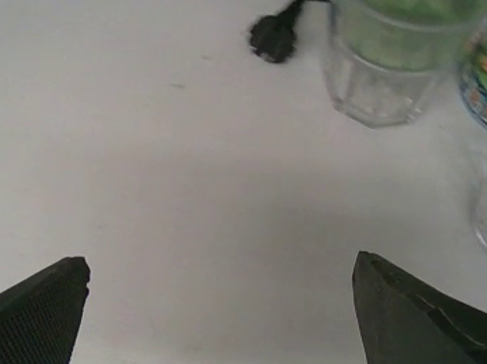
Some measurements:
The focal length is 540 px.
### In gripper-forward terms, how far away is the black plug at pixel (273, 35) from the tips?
The gripper's remaining advance to be level with the black plug at pixel (273, 35) is 20.7 centimetres.

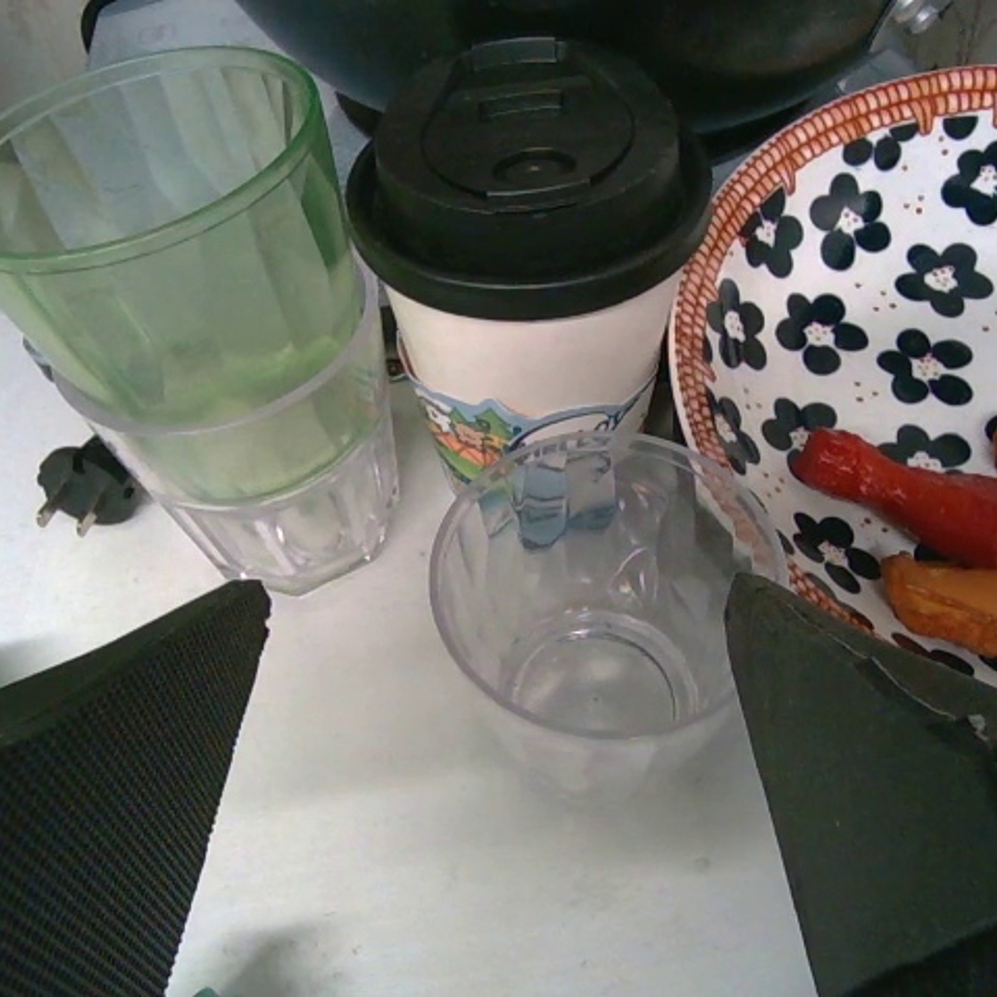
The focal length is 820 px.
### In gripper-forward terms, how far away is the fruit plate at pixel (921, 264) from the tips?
The gripper's remaining advance to be level with the fruit plate at pixel (921, 264) is 13.9 centimetres.

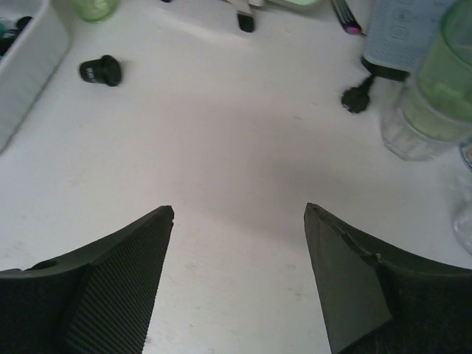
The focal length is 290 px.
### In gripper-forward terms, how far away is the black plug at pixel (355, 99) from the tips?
The gripper's remaining advance to be level with the black plug at pixel (355, 99) is 18.3 centimetres.

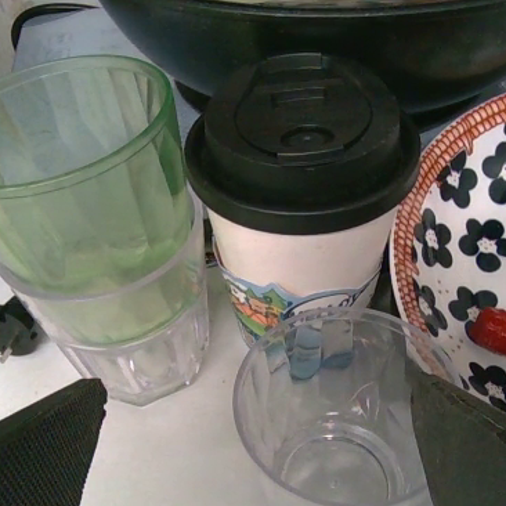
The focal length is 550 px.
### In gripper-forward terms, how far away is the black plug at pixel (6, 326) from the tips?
The gripper's remaining advance to be level with the black plug at pixel (6, 326) is 9.2 centimetres.

